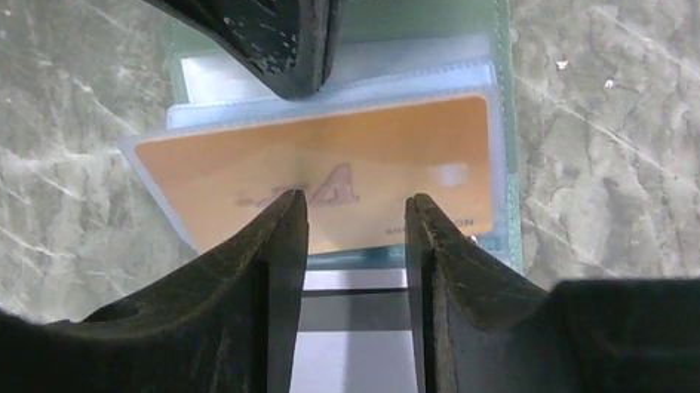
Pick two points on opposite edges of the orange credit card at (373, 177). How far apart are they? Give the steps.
Actual size ≈ 9.0 cm
Edge pixels: (167, 204), (488, 163)
Size in pixels = √((488 - 167)² + (204 - 163)²) = 324 px
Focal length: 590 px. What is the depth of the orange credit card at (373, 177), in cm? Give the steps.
Depth = focal length · actual size / size in pixels = 590 · 9.0 / 324 = 16.4 cm
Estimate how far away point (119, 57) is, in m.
0.190
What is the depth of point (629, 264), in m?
0.179
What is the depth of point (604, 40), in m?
0.173
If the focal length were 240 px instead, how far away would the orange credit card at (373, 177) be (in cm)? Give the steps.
Depth = focal length · actual size / size in pixels = 240 · 9.0 / 324 = 6.7 cm
